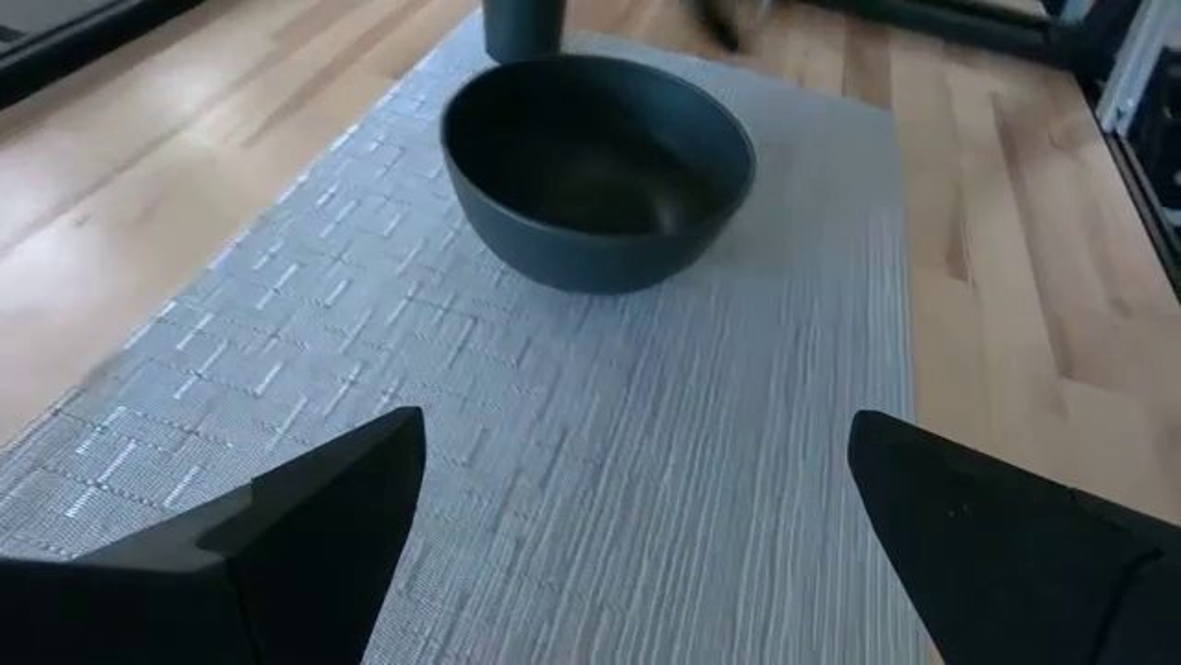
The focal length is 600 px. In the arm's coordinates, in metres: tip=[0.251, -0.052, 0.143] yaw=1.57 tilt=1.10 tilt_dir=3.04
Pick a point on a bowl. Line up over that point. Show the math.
Bowl: pixel (598, 167)
Going straight down, the gripper lands at: (550, 659)
Gap right in the picture ≈ 0.010 m
Gap up in the picture ≈ 0.256 m
Picture right, in the arm's axes = (cos(yaw), sin(yaw)) = (cos(1.57), sin(1.57)) = (0.001, 1.000)
Picture up, in the arm's axes = (-sin(yaw), cos(yaw)) = (-1.000, 0.001)
Move = gap right × picture right + gap up × picture up = 0.010 × (0.001, 1.000) + 0.256 × (-1.000, 0.001) = (-0.256, 0.010) m
New position = tip + move = (0.251, -0.052) + (-0.256, 0.010) = (-0.005, -0.042) m
Length of the move = √((-0.256)² + 0.010²) = 0.256 m
Already lined up (within 0.02 m)? 0.256 ≥ 0.02, so no
